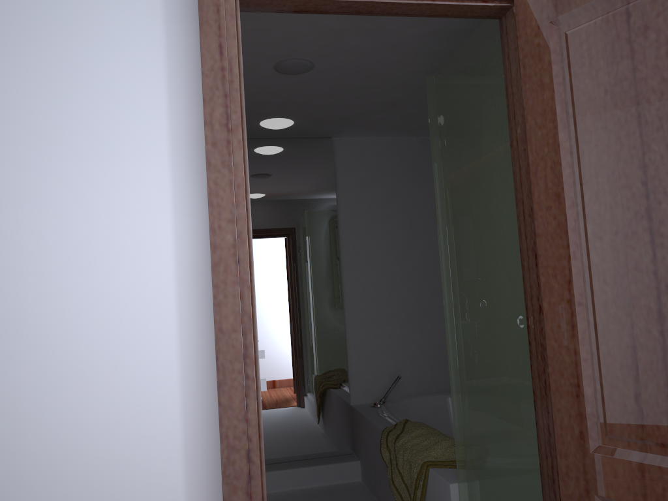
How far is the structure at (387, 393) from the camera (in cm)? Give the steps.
Edges: (401, 376), (374, 407)
Real span ≈ 27.6 cm
Apparent span = √((401 − 374)² + (407 − 376)²) = 41 px
Focal length ≈ 580 px
Depth = focal length × real span / apparent span = 580 × 27.6 / 41 = 390.4 cm
